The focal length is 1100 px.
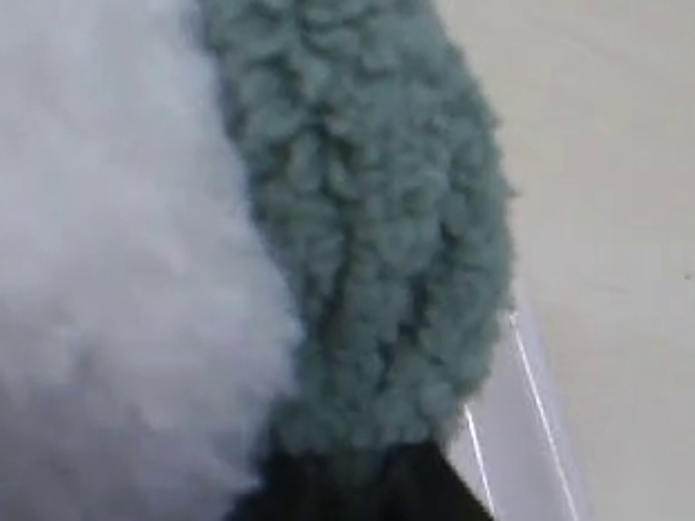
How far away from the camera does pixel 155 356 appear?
98 millimetres

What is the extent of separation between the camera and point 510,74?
0.291 meters

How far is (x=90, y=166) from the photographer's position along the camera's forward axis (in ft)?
0.321

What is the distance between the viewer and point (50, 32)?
0.099 m

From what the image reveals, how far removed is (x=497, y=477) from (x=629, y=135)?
97 millimetres

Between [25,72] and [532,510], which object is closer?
[25,72]

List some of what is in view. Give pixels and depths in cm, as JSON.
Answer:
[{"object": "scarf", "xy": [360, 184], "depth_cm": 10.6}]

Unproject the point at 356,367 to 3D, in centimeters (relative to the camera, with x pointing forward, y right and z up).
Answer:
(10.8, 0.1, -1.1)

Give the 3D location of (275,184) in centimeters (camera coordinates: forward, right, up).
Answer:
(10.6, -0.7, 0.7)

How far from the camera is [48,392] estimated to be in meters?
0.094

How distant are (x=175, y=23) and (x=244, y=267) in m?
0.024

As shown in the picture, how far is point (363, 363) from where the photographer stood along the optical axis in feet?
0.356

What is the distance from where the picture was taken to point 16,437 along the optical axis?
0.306 feet

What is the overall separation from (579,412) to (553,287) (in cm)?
3.2

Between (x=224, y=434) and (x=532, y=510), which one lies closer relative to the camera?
(x=224, y=434)

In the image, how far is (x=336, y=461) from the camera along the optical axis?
4.28 inches

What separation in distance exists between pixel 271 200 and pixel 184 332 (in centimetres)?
1.6
